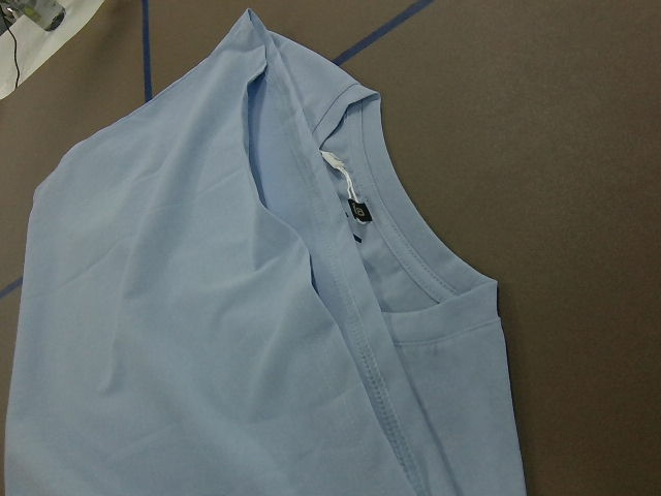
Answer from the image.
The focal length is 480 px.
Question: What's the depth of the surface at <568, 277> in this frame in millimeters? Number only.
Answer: 221

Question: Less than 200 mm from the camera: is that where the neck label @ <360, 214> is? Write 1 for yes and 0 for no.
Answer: 0

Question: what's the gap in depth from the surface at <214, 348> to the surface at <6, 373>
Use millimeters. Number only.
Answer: 121

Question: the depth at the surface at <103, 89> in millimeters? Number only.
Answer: 568

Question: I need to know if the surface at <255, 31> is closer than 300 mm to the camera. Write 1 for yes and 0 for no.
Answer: 0

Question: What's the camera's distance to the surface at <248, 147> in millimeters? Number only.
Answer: 372

